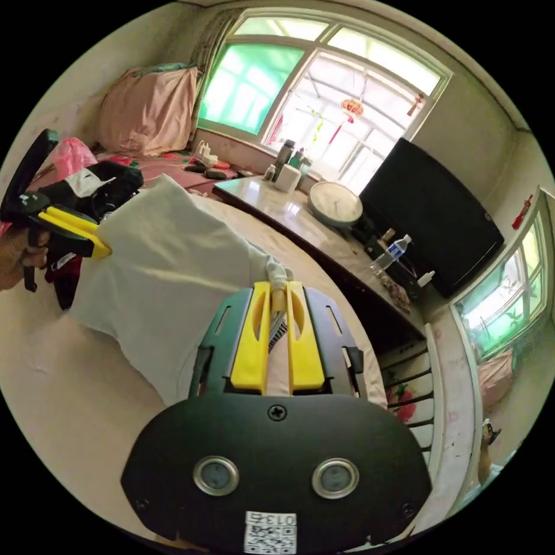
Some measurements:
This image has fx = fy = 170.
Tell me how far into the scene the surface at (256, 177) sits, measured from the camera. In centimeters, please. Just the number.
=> 90
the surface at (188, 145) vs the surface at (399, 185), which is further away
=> surface at (188, 145)
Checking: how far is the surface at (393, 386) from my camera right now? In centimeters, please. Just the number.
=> 63
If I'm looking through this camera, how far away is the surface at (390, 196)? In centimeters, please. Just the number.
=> 79
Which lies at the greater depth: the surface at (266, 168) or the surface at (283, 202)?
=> surface at (266, 168)
